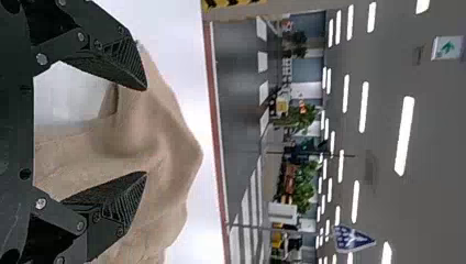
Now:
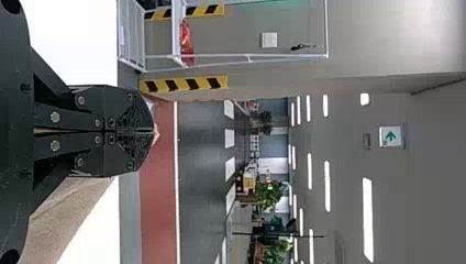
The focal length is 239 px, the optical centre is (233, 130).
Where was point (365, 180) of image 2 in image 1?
[407, 99]
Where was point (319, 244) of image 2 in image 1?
[349, 163]
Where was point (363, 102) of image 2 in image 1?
[419, 10]
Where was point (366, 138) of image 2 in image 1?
[417, 52]
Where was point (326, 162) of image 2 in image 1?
[366, 82]
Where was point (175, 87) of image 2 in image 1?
[213, 3]
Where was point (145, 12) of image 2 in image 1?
out of view
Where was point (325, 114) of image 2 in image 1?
[370, 30]
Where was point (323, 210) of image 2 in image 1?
[357, 132]
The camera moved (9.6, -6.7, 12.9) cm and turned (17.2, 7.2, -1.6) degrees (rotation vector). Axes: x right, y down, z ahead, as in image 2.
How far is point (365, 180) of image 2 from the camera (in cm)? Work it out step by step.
Same point in image 1: (407, 99)
Lens distortion: small
Corrected for the turn = (407, 99) rotated by (-17.2, -7.2, 1.6) degrees = (366, 175)
Shift in y = 175 - 180 = -5 px, too small to triangulate
Depth: about 373.8 cm
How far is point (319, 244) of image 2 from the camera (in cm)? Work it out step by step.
Same point in image 1: (349, 163)
Lens distortion: small
Corrected for the turn = (349, 163) rotated by (-17.2, -7.2, 1.6) degrees = (320, 241)
Shift in y = 241 - 244 = -3 px, too small to triangulate
Depth: about 683.8 cm
